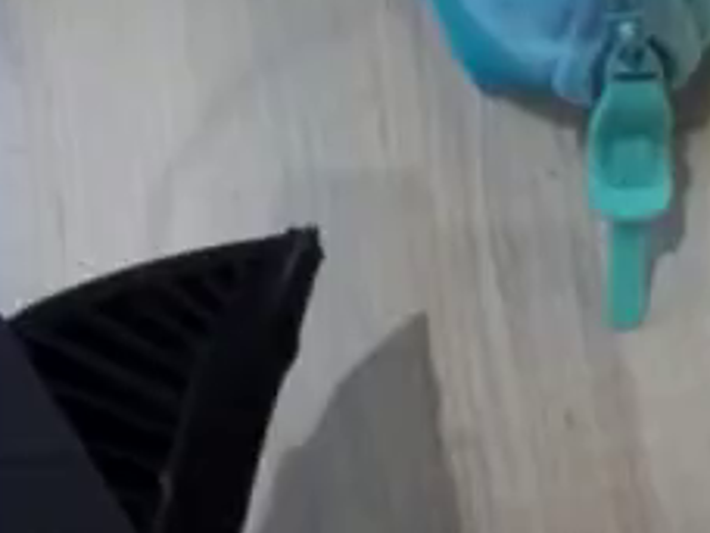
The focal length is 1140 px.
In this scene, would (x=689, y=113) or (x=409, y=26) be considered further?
(x=409, y=26)

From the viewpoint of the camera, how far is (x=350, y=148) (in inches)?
11.10

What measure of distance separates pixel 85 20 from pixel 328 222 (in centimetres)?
9.0

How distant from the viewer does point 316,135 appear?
0.936 feet

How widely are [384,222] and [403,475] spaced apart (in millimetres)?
58

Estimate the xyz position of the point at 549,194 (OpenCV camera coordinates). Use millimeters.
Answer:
(45, -17, 264)

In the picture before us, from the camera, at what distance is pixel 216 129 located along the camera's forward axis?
294 millimetres

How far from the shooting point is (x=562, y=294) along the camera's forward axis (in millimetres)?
258

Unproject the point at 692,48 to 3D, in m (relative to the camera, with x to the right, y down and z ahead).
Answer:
(0.069, -0.044, 0.224)

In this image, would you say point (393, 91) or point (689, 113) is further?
point (393, 91)

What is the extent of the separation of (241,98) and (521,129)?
73 mm

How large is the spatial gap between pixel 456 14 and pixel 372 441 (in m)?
0.10

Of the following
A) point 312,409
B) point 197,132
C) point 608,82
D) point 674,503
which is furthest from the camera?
point 197,132

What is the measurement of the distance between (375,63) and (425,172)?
3.2 centimetres

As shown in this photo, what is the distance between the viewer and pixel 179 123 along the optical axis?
297 mm

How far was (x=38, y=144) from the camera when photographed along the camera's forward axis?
1.011ft

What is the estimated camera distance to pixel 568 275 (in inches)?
10.19

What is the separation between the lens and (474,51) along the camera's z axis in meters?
0.26

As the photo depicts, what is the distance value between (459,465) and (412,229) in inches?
2.20

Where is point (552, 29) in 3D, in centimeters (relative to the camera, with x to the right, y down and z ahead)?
(4.0, -4.8, 22.7)

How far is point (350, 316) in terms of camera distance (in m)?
0.27

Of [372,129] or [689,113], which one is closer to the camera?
[689,113]

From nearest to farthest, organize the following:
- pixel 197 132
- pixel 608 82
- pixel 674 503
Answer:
pixel 608 82
pixel 674 503
pixel 197 132
